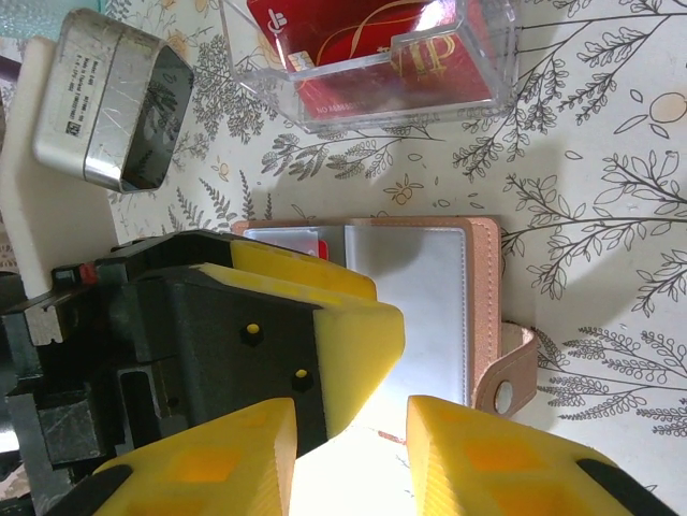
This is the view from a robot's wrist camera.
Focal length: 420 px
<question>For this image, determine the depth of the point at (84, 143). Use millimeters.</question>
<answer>108</answer>
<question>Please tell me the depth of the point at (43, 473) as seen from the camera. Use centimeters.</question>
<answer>9.7</answer>
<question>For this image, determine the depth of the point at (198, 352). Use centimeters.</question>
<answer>10.1</answer>
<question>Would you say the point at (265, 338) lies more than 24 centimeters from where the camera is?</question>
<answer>No.</answer>
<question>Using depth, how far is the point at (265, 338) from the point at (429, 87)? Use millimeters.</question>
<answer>109</answer>
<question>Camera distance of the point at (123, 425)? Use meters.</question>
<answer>0.105</answer>
